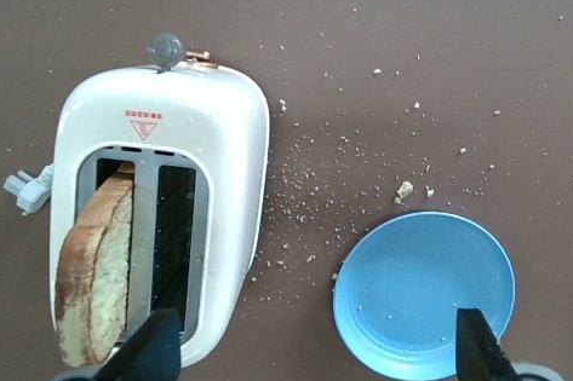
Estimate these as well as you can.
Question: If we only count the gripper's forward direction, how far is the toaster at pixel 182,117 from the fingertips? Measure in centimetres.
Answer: Close to 15.2 cm.

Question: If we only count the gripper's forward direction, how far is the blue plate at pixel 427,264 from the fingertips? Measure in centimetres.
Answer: Close to 34.1 cm.

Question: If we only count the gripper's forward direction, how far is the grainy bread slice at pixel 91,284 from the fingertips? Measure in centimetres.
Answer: Close to 9.3 cm.

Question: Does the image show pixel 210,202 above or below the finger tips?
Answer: In the image, pixel 210,202 is above the finger tips.

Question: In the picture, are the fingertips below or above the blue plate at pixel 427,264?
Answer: In the picture, the fingertips are below the blue plate at pixel 427,264.

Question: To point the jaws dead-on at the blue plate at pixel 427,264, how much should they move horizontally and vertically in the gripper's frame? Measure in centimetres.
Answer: The alignment correction needed for the blue plate at pixel 427,264 in the gripper's frame is 9.4 cm right and 10.2 cm down.

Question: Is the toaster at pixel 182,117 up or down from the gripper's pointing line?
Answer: In gripper coordinates, the vertical direction toward the toaster at pixel 182,117 is up.

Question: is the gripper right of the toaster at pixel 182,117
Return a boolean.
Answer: True

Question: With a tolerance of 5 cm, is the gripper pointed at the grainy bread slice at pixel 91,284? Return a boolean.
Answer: False

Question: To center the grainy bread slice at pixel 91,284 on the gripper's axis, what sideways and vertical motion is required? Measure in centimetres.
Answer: Move the gripper 13.4 cm left and 2.6 cm down.

